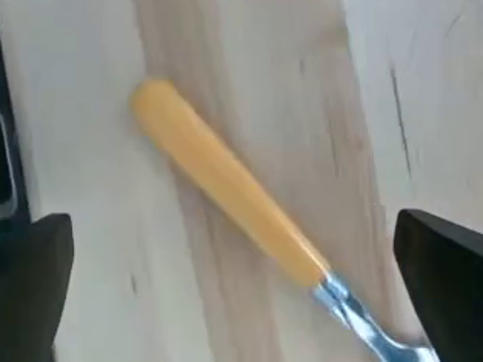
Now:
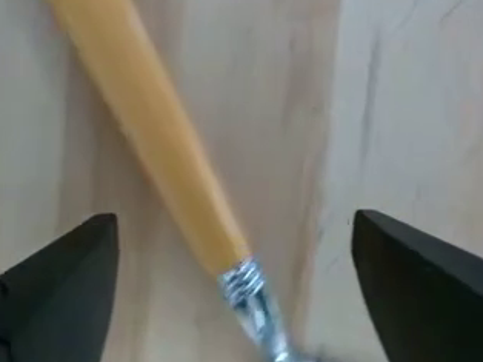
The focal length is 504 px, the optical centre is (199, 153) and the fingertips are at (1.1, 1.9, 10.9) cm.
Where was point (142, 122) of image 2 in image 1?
[226, 195]
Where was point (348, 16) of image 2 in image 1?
[362, 61]
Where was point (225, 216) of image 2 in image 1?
[306, 247]
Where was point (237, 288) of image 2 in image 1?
[330, 297]
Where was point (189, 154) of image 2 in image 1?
[267, 208]
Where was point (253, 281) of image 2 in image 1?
[340, 289]
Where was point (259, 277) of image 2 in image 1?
[343, 286]
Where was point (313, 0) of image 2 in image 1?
[328, 58]
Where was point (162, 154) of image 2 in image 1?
[246, 213]
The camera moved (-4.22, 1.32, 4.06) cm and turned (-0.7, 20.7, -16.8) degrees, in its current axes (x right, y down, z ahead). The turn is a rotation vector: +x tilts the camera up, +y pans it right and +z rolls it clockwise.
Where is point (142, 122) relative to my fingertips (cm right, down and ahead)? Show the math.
Same point in image 1: (226, 195)
Lens distortion: small
Corrected for the turn = (226, 195) rotated by (0.7, -20.7, 16.8) degrees = (28, 169)
Parallax in x = 28 − 142 = -114 px
Pixels from centre = 28 − 199 = -171 px
Depth = (focal length × move right − pixels from centre × move ahead) ÷ parallax = (504 × (-4.22) − (-171) × 4.06) ÷ (-114) = (-2126.88 − (-694.26)) ÷ (-114) = -1432.62 ÷ (-114) = 12.6 cm
Right of the camera = (x − centre x) × depth ÷ focal length = (142 − 199) × 12.6 ÷ 504 = -1.4 cm
Down from the camera = (y − centre y) × depth ÷ focal length = (122 − 153) × 12.6 ÷ 504 = -0.8 cm
Offset = (right, down, depth) − fingertips = (-1.4, -0.8, 12.6) − (1.1, 1.9, 10.9) = (-2.5, -2.7, 1.7) cm
Between the fingers? no
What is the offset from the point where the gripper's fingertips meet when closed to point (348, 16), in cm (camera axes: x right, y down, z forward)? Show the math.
Same point in image 1: (362, 61)
Lens distortion: small
Corrected for the turn = (362, 61) rotated by (0.7, -20.7, 16.8) degrees = (196, 82)
Parallax in x = 196 − 348 = -152 px
Pixels from centre = 196 − 199 = -3 px
Depth = (focal length × move right − pixels from centre × move ahead) ÷ parallax = (504 × (-4.22) − (-3) × 4.06) ÷ (-152) = (-2126.88 − (-12.18)) ÷ (-152) = -2114.7 ÷ (-152) = 13.9 cm
Right of the camera = (x − centre x) × depth ÷ focal length = (348 − 199) × 13.9 ÷ 504 = 4.1 cm
Down from the camera = (y − centre y) × depth ÷ focal length = (16 − 153) × 13.9 ÷ 504 = -3.8 cm
Offset = (right, down, depth) − fingertips = (4.1, -3.8, 13.9) − (1.1, 1.9, 10.9) = (3.0, -5.7, 3.0) cm
Between the fingers? no
